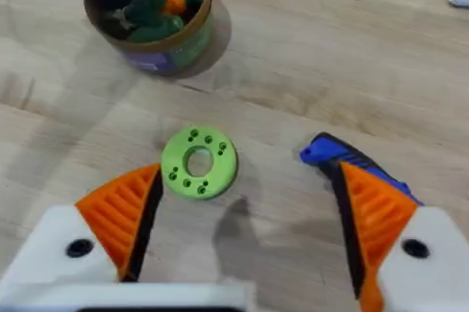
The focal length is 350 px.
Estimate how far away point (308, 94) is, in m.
0.45
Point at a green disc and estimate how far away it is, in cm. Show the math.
Position in the image: (197, 138)
Edge pixels: (161, 162), (236, 162)
Size in the image = 236 - 161 = 75 px
Physical size ≈ 9.0 cm
Distance = focal length * physical size / size in the image = 350 * 9.0 / 75 = 42.0 cm
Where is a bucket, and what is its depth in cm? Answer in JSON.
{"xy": [160, 57], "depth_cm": 39.5}
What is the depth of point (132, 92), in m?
0.47
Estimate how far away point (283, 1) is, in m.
0.48
